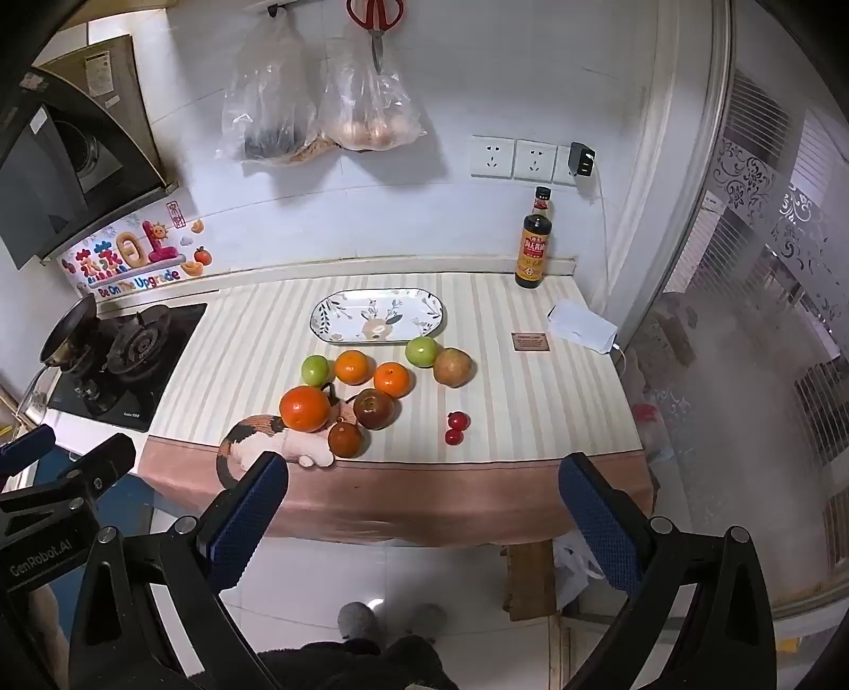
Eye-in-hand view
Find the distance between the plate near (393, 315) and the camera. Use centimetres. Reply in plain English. Roughly 66.9 centimeters from the viewpoint.
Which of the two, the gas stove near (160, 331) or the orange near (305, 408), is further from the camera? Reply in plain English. The gas stove lies farther out.
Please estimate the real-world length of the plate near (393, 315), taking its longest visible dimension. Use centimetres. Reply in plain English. About 27.1 centimeters, I think.
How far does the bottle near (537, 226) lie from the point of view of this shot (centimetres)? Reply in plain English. 59.9 centimeters or so.
